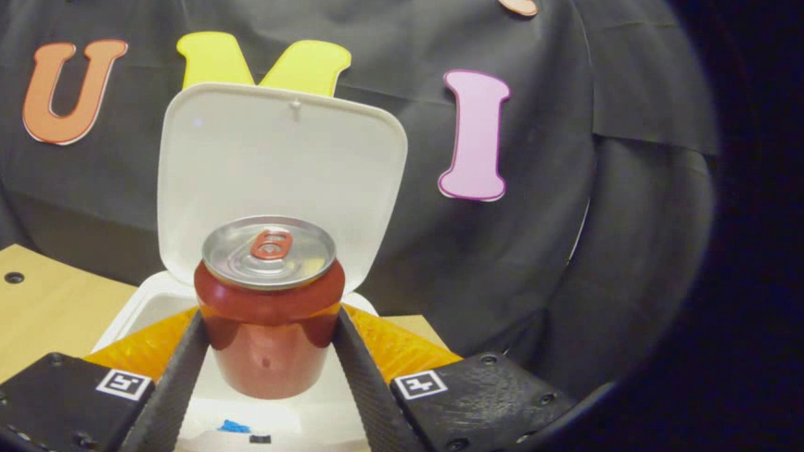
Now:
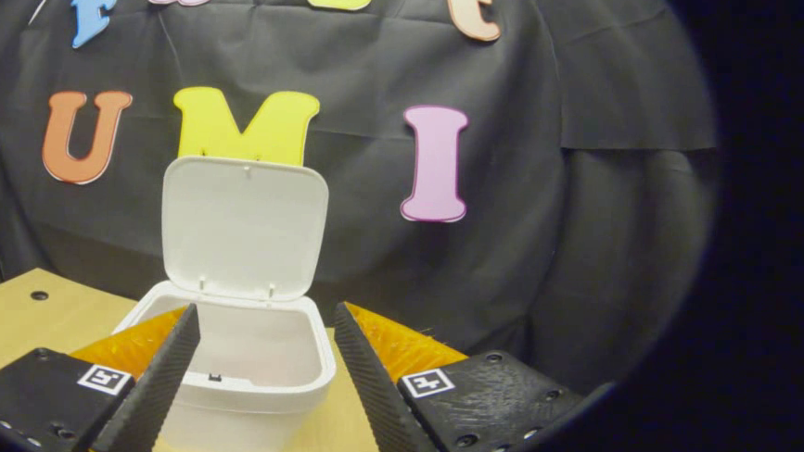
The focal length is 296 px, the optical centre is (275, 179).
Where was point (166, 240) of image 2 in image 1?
[163, 203]
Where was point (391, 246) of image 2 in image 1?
[424, 225]
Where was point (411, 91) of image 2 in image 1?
[450, 54]
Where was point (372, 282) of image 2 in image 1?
[401, 263]
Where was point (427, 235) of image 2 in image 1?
[459, 215]
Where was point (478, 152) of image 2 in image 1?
[516, 128]
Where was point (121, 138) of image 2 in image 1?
[112, 90]
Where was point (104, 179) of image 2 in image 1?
[89, 138]
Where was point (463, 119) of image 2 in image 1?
[505, 90]
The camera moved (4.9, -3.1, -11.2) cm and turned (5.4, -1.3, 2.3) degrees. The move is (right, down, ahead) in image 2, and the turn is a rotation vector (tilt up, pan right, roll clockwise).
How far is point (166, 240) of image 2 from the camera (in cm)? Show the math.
Match in image 1: (163, 203)
Lens distortion: too large to triangulate
Depth ≈ 34.6 cm
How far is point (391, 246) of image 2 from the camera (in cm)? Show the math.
Match in image 1: (424, 225)
Lens distortion: too large to triangulate
Depth ≈ 63.5 cm
